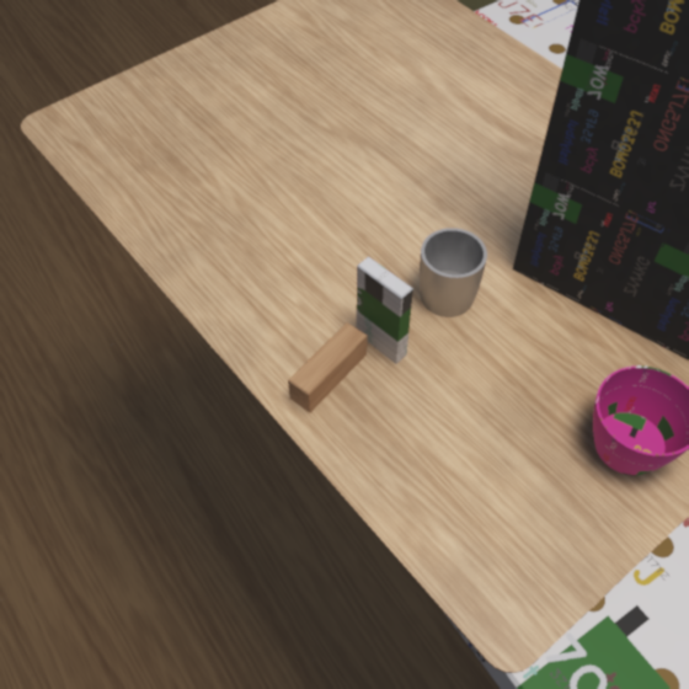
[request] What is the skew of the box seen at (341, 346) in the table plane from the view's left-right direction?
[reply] 51 deg.
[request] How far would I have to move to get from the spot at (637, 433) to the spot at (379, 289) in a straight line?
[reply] 16 cm.
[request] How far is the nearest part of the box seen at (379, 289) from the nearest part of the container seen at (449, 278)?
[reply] 3 cm.
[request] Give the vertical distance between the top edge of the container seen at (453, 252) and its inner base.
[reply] 4 cm.
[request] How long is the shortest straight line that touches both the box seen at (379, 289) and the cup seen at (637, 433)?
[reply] 11 cm.
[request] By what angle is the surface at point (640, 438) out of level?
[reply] 0 deg.
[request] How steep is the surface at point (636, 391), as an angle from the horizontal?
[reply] 77 deg.
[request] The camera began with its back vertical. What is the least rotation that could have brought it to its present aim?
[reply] 55 deg.
